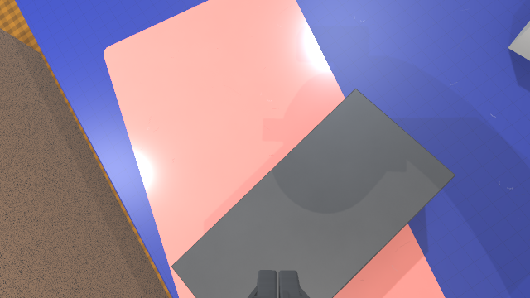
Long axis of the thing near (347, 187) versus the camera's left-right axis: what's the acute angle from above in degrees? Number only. 43
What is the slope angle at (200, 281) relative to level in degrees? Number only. 0
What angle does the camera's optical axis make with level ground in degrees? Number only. 75
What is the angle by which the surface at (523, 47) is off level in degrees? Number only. 90
